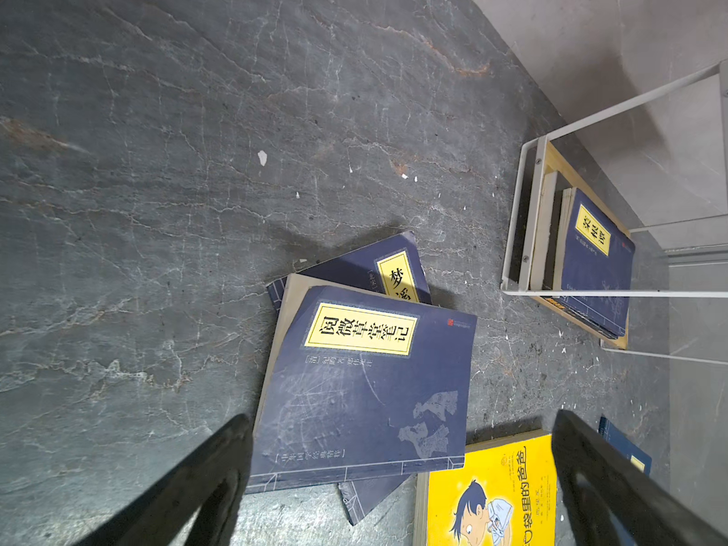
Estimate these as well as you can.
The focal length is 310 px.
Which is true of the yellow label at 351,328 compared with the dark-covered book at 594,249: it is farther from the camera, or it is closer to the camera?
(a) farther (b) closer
(b) closer
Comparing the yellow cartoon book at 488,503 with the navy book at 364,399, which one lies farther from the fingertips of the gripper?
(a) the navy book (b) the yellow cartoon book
(b) the yellow cartoon book
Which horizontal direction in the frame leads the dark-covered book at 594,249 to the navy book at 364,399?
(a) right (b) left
(b) left
